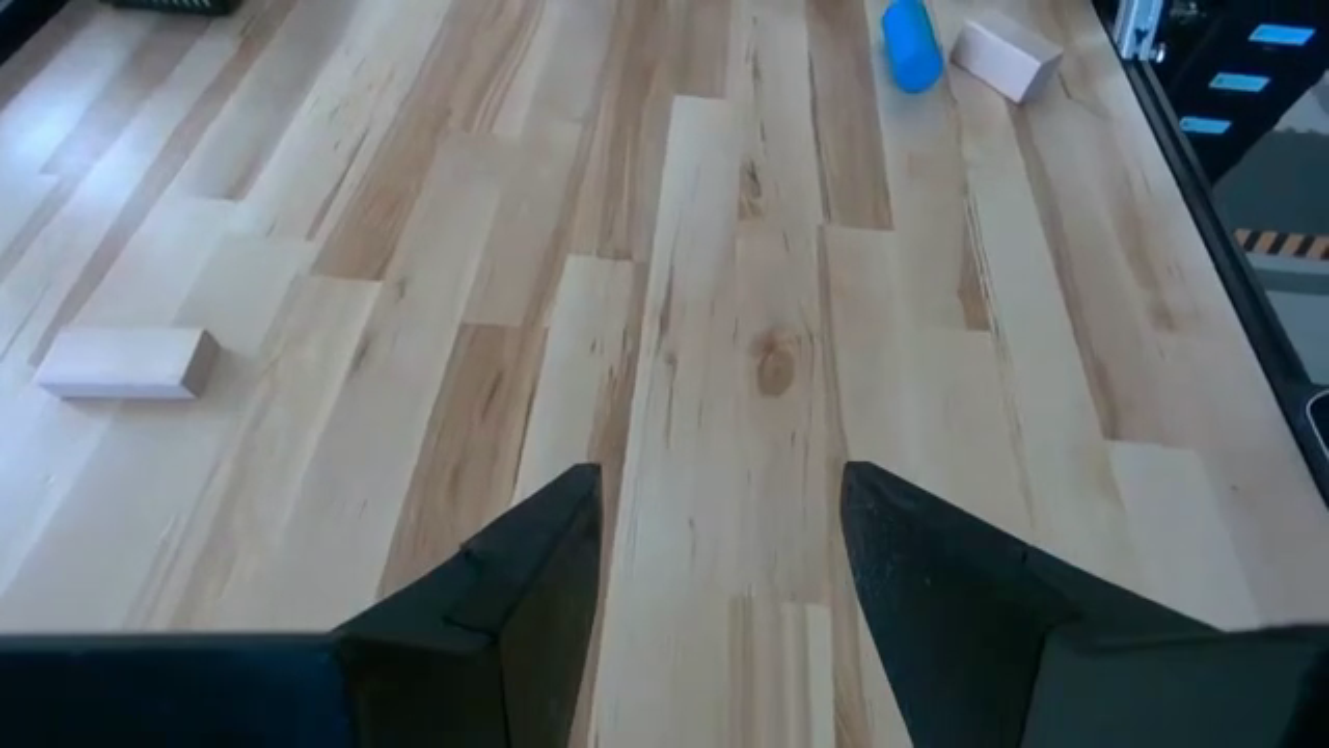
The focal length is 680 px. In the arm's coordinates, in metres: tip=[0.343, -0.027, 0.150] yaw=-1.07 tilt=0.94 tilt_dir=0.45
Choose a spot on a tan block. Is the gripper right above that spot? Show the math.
Tan block: pixel (109, 362)
Spot straight below the gripper: (673, 682)
Gap right in the image ≈ -0.246 m
Gap up in the image ≈ 0.124 m
Image right, in the arm's axes = (cos(yaw), sin(yaw)) = (cos(-1.07), sin(-1.07)) = (0.480, -0.877)
Image up, in the arm's axes = (-sin(yaw), cos(yaw)) = (0.877, 0.480)
Move = gap right × image right + gap up × image up = -0.246 × (0.480, -0.877) + 0.124 × (0.877, 0.480) = (-0.009, 0.275) m
Target = tip + move = (0.343, -0.027) + (-0.009, 0.275) = (0.334, 0.248) m
Distance to move = √((-0.009)² + 0.275²) = 0.275 m
Lined up (within 0.02 m)? 0.275 ≥ 0.02, so no
